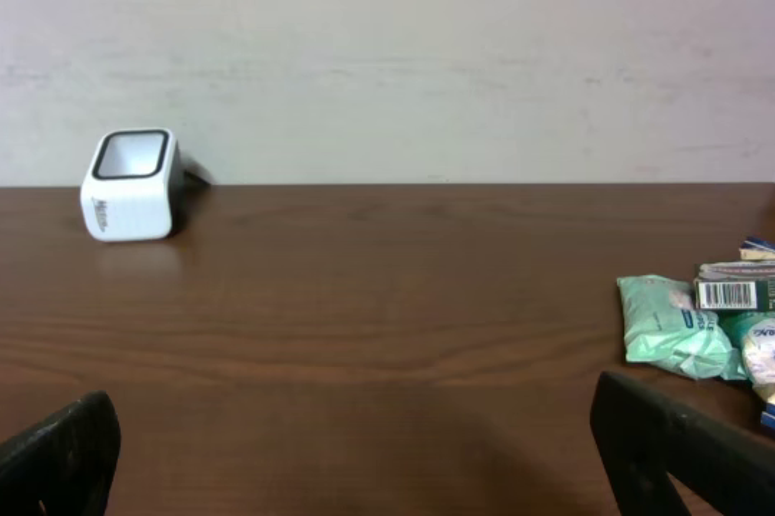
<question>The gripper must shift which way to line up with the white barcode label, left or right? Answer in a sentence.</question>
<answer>Relative to my fingers, the white barcode label is on my right.</answer>
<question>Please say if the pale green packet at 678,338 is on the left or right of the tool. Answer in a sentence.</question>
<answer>With respect to the fingers, the pale green packet at 678,338 is located on the right.</answer>
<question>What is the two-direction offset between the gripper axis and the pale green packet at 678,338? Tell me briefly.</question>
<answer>It's 0.227 m to the right and 0.111 m down.</answer>
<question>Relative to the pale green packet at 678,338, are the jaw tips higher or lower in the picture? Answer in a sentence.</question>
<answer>In the picture, the jaw tips appear lower than the pale green packet at 678,338.</answer>
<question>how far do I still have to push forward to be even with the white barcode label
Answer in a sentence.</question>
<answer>For the fingertips to be even with the white barcode label, the arm must advance 0.216 m.</answer>
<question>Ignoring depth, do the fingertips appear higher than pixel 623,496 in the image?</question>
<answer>Yes.</answer>
